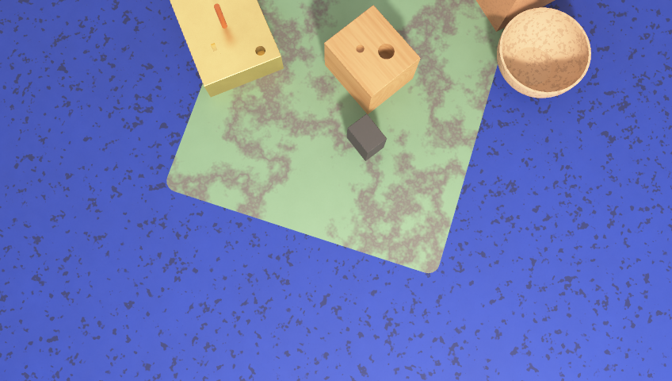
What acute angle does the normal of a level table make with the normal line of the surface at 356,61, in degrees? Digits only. 0
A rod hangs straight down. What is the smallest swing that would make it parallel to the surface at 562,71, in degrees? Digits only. 47
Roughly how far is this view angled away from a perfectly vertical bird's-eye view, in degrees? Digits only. 10
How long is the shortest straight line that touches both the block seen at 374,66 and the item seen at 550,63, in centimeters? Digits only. 9
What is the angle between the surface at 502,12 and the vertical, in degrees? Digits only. 0
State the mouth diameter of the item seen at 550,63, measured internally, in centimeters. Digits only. 9
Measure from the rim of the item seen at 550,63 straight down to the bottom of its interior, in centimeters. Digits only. 4
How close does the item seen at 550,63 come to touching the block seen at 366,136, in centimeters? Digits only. 15
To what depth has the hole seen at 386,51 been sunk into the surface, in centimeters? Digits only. 2
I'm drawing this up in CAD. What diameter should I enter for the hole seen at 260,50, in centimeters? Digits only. 1
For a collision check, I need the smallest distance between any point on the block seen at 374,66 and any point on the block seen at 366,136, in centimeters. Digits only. 1
